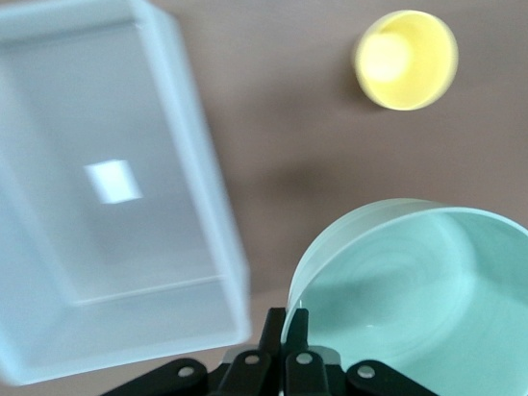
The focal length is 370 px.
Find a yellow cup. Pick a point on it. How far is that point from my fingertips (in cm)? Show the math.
Where the fingertips would meet: pixel (287, 329), depth ≈ 16.4 cm
Yellow cup: pixel (407, 52), depth ≈ 35.7 cm
Ahead = object depth - fingertip depth = 35.7 - 16.4 = 19.3 cm
Right of the fingertips ≈ 10.3 cm
Down from the fingertips ≈ -19.3 cm
Straight-line distance = sqrt(ahead^2 + right^2 + down^2) = sqrt(19.3^2 + 10.3^2 + (-19.3)^2) = 29.2 cm
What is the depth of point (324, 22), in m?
0.35
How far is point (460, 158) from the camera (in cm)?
41.8
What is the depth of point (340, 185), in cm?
42.0
